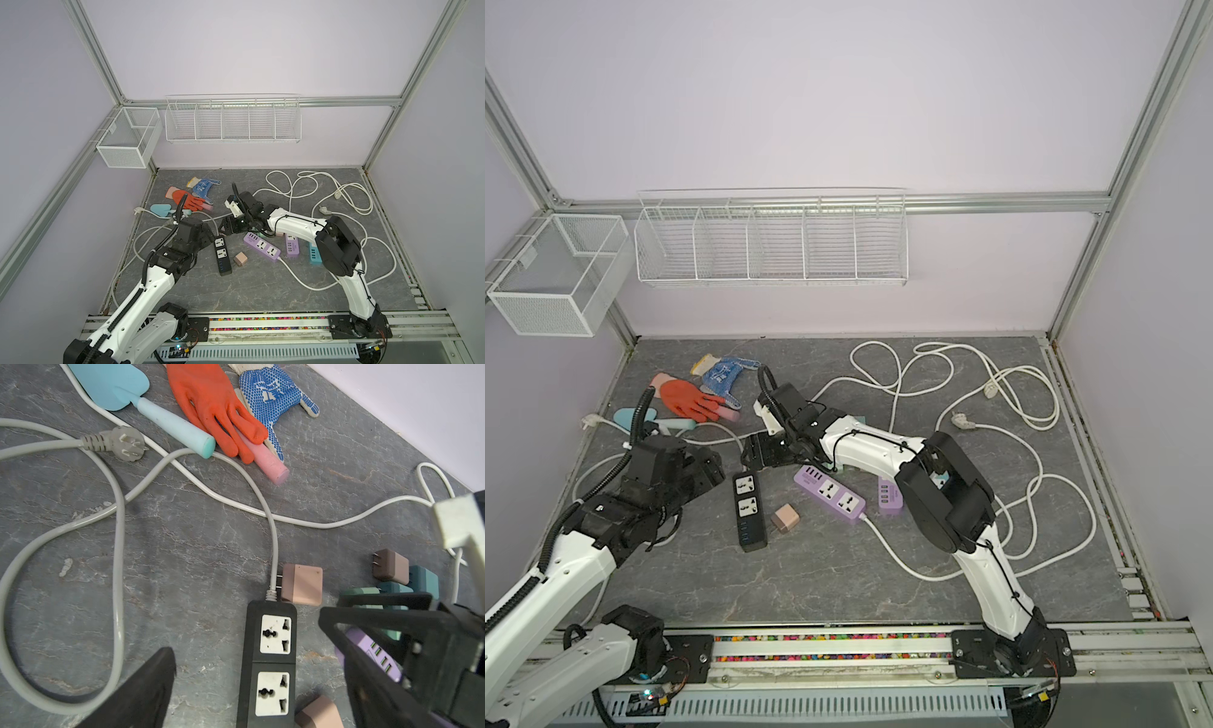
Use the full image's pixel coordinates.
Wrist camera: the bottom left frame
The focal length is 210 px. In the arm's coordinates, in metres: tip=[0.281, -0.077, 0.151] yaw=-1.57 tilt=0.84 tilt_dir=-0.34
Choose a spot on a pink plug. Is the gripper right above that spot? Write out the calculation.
Pink plug: at (303, 585)
Spot straight below the gripper: (206, 634)
Error right in the image ~ 0.102 m
Error up in the image ~ 0.050 m
Image right, in the arm's axes = (cos(yaw), sin(yaw)) = (cos(-1.57), sin(-1.57)) = (0.001, -1.000)
Image up, in the arm's axes = (-sin(yaw), cos(yaw)) = (1.000, 0.001)
Move = error right * image right + error up * image up = 0.102 * (0.001, -1.000) + 0.050 * (1.000, 0.001) = (0.050, -0.102) m
Target = tip + move = (0.281, -0.077) + (0.050, -0.102) = (0.331, -0.179) m
Distance to move = sqrt(0.050**2 + (-0.102)**2) = 0.114 m
Lined up (within 0.02 m)? 0.114 >= 0.02, so no
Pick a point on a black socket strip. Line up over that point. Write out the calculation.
Black socket strip: at (272, 658)
Spot straight below the gripper: (206, 634)
Error right in the image ~ 0.062 m
Error up in the image ~ -0.020 m
Image right, in the arm's axes = (cos(yaw), sin(yaw)) = (cos(-1.57), sin(-1.57)) = (0.001, -1.000)
Image up, in the arm's axes = (-sin(yaw), cos(yaw)) = (1.000, 0.001)
Move = error right * image right + error up * image up = 0.062 * (0.001, -1.000) + (-0.020) * (1.000, 0.001) = (-0.020, -0.062) m
Target = tip + move = (0.281, -0.077) + (-0.020, -0.062) = (0.261, -0.139) m
Distance to move = sqrt((-0.020)**2 + (-0.062)**2) = 0.065 m
Lined up to begin with (within 0.02 m)? 0.065 >= 0.02, so no
